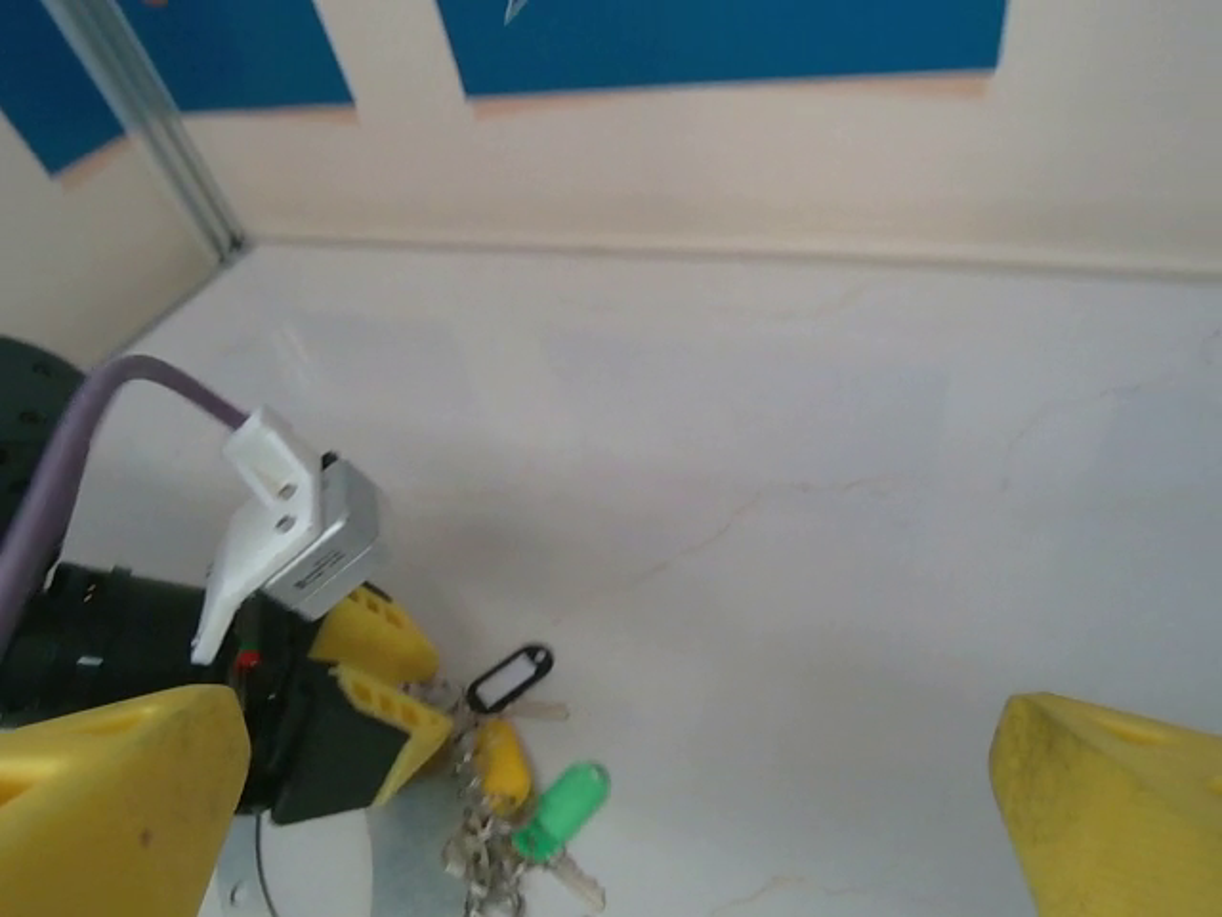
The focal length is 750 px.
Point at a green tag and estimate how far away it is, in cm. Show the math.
Location: (579, 791)
Endpoints: (524, 854), (600, 766)
Apparent size = √((600 − 524)² + (854 − 766)²) = 116 px
Physical size ≈ 4.8 cm
Distance = focal length × physical size ÷ apparent size = 750 × 4.8 ÷ 116 = 31.0 cm
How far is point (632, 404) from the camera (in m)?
0.52
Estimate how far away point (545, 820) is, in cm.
32.4
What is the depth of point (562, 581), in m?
0.42
